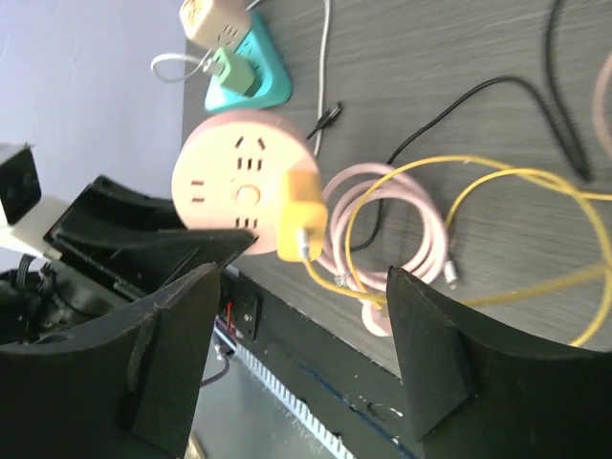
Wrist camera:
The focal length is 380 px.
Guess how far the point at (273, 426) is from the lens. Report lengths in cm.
49.0cm.

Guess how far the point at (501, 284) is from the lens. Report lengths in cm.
25.1cm.

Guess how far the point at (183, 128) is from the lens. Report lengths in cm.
70.1cm.

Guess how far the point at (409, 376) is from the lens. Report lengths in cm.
11.6cm.

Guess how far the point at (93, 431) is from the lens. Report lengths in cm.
6.7cm.

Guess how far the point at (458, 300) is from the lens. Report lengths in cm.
27.7cm.

